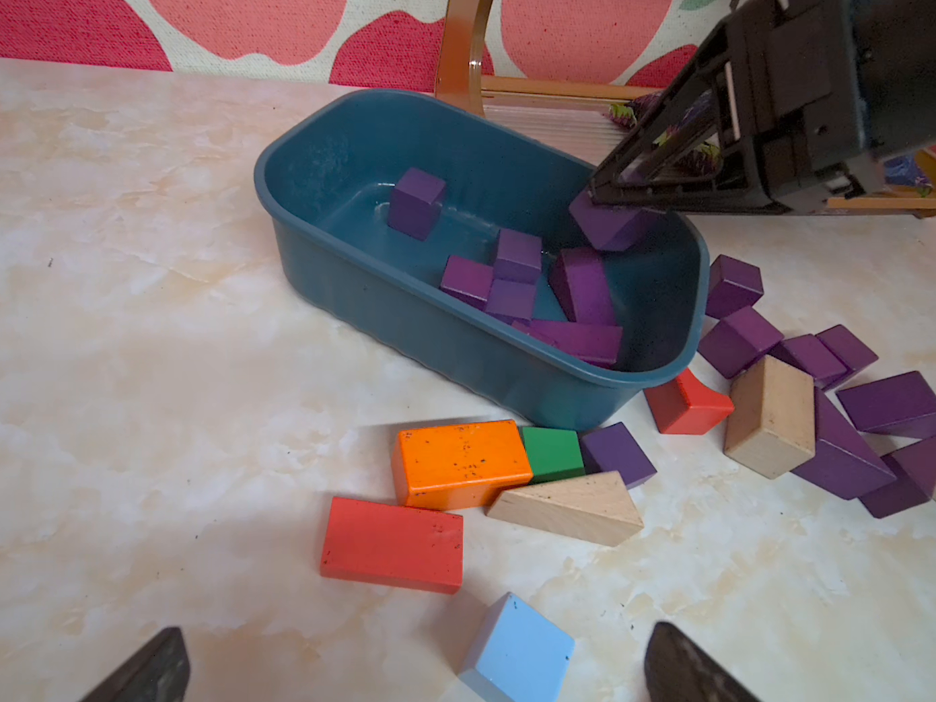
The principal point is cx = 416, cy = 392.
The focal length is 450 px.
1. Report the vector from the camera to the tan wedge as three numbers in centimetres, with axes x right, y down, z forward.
(6.8, 4.9, 19.9)
